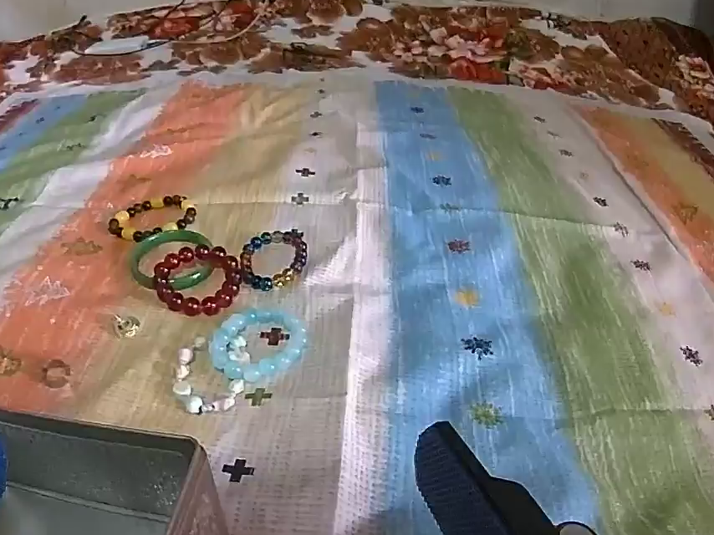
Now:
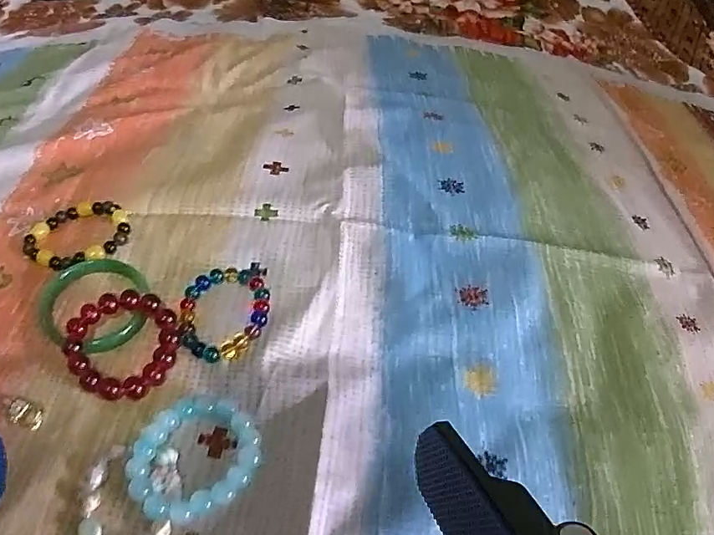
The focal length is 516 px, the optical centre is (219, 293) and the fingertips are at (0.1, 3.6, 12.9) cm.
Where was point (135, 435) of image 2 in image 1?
[213, 333]
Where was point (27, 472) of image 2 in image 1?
[127, 362]
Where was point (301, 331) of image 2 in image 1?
[332, 267]
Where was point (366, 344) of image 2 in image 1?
[380, 278]
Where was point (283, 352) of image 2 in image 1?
[319, 280]
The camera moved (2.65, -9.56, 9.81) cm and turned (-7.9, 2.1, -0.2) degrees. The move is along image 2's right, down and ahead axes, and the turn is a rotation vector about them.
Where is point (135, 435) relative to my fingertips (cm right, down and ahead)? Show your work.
Match in image 1: (213, 333)
Lens distortion: small
With the camera's turn undone = (213, 333) rotated by (7.9, -2.1, 0.2) degrees = (194, 262)
Shift in y = 262 - 435 = -173 px
Pixels from centre = 262 - 293 = -31 px
Depth = (focal length * move down - pixels from centre * move ahead) / shift = (516 * (-9.56) - (-31) * 9.81) / (-173) = (-4932.96 - (-304.11)) / (-173) = -4628.85 / (-173) = 26.8 cm
Right of the camera ~ -4.5 cm
Down from the camera ~ 7.7 cm
Offset = (right, down, depth) - fingertips = (-4.5, 7.7, 26.8) - (0.1, 3.6, 12.9) = (-4.6, 4.1, 13.9) cm
Between the fingers? no
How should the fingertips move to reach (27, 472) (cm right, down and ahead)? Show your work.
Match in image 1: (127, 362)
Lens distortion: too large to triangulate
Depth by eye ~ 24.5 cm
Right of the camera ~ -10.1 cm
Down from the camera ~ 9.4 cm
Offset = (right, down, depth) - fingertips = (-10.1, 9.4, 24.5) - (0.1, 3.6, 12.9) = (-10.2, 5.8, 11.6) cm
Between the fingers? no
